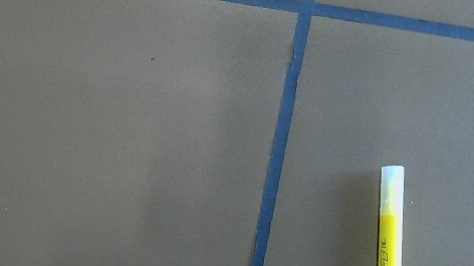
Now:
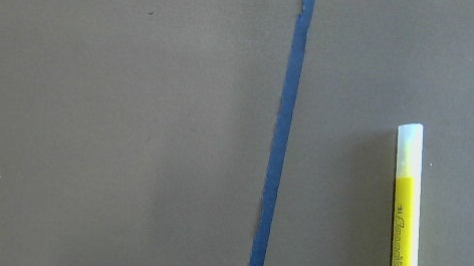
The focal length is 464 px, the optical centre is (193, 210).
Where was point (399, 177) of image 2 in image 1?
[382, 213]
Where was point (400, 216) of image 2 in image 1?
[384, 250]
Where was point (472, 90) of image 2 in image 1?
[448, 135]
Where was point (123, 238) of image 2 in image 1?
out of view
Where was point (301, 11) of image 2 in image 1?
[292, 60]
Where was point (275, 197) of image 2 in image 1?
[268, 231]
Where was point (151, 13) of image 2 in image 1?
[153, 58]
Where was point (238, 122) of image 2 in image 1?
[234, 161]
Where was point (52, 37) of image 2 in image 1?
[60, 78]
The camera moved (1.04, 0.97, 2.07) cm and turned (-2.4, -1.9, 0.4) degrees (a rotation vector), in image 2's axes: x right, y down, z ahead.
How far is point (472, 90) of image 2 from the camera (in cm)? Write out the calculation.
Same point in image 1: (448, 135)
Lens distortion: small
With the camera's turn undone = (448, 135) rotated by (2.4, 1.9, -0.4) degrees = (470, 111)
Parallax in y = 111 − 90 = 21 px
Pixels from centre = 111 − 210 = -99 px
Depth = (focal length × move down − pixels from centre × move ahead) / parallax = (464 × 0.97 − (-99) × 2.07) / 21 = (450.08 − (-204.93)) / 21 = 655.01 / 21 = 31.2 cm
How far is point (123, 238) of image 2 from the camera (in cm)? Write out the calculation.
Same point in image 1: out of view, so can't triangulate
Depth ≈ 33.8 cm
